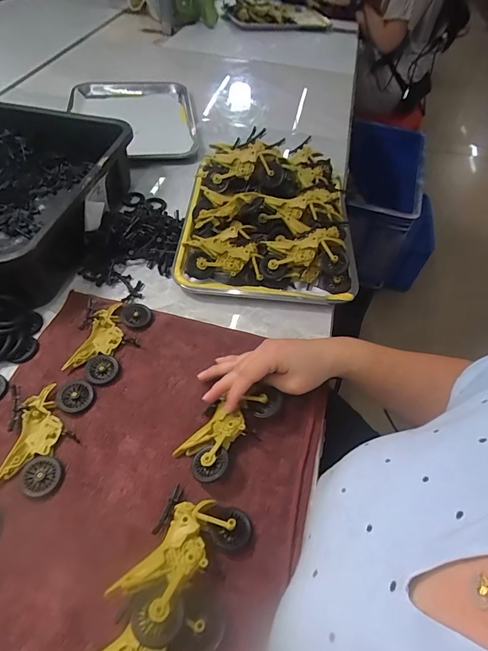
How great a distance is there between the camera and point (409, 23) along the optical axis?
1.32m

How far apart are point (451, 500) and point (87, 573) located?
290 millimetres

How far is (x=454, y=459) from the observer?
10.18 inches

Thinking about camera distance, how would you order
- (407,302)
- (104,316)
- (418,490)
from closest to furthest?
(418,490), (104,316), (407,302)

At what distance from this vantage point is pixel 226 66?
119.6cm

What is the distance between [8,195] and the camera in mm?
625

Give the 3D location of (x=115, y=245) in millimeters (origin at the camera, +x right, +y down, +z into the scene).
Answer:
(-187, -116, 560)

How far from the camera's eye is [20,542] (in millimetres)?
335

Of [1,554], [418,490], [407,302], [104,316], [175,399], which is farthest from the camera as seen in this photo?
[407,302]

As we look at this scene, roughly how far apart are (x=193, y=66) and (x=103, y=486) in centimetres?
129.9

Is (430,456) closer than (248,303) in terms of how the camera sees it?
Yes

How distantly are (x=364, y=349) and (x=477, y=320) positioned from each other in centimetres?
164.4

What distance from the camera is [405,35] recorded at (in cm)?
138.7

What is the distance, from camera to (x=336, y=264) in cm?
52.7

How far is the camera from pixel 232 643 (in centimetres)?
30.3

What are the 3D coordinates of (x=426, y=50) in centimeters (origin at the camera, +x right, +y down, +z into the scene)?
(68.8, -103.6, 145.1)

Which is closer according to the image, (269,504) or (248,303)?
(269,504)

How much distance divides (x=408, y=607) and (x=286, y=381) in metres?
0.22

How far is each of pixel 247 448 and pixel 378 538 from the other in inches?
6.35

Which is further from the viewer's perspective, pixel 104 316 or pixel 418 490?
pixel 104 316

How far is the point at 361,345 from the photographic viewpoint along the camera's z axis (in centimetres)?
43.9

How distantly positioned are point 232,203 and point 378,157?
771 millimetres

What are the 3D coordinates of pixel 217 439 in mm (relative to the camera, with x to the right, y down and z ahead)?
(-27, 114, 386)
